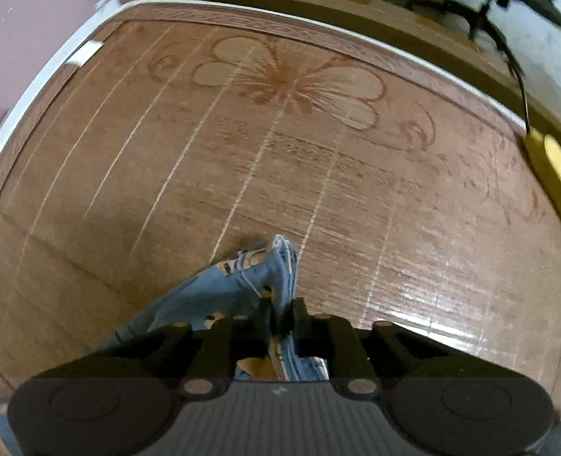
How much distance separates the camera from the spot at (234,287) in inches? Just the number.
7.0
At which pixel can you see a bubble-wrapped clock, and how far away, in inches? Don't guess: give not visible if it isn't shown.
not visible
Point to the table. Don't guess: give not visible if it isn't shown.
(315,173)
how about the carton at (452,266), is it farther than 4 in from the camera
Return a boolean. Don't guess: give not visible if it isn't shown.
not visible
The spot at (183,89) — depth in inches? Just the number.
9.8
